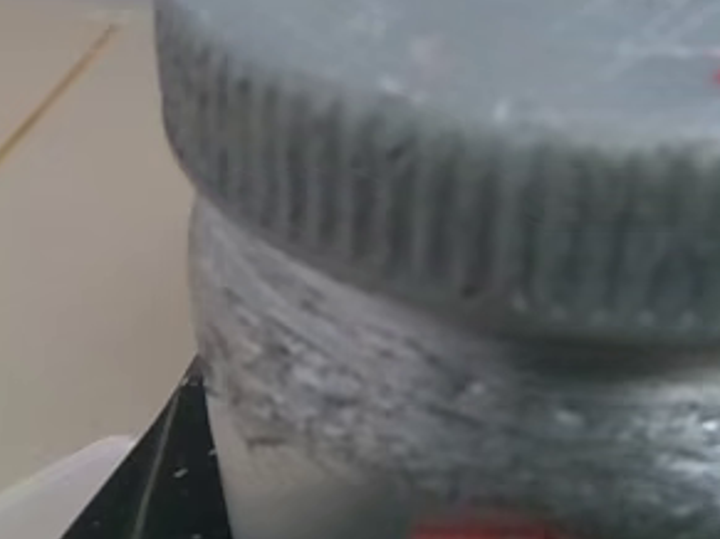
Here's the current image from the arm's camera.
camera distance: pixel (345, 446) less than pixel (11, 132)? Yes
What is the depth value of pixel (570, 238), in mm? Number only. 50
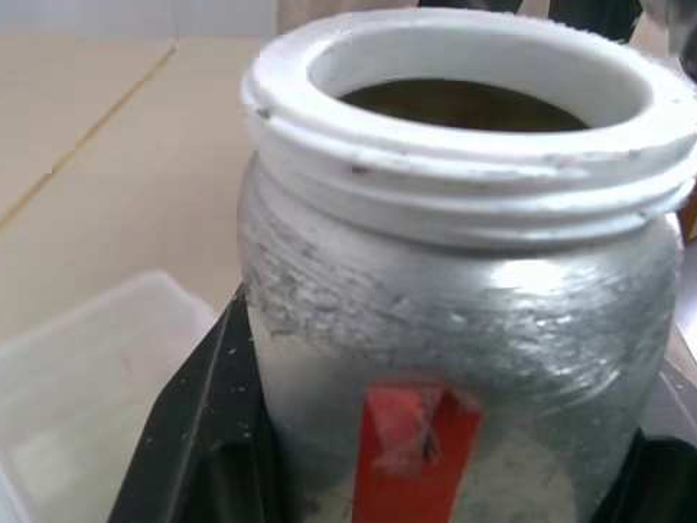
What is the depth value of pixel (572, 88), in mm? Number only. 62
